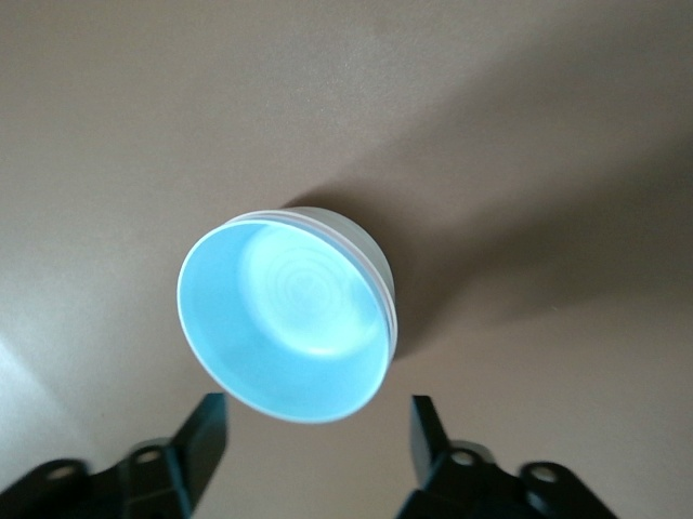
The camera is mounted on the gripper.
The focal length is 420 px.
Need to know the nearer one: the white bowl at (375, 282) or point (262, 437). The white bowl at (375, 282).
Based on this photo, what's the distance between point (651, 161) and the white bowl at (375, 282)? ~13.6 centimeters.
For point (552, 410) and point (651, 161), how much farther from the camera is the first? ~6.4 centimeters.
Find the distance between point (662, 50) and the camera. ~17.0 centimeters.
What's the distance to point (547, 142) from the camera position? ~19.7 centimeters.
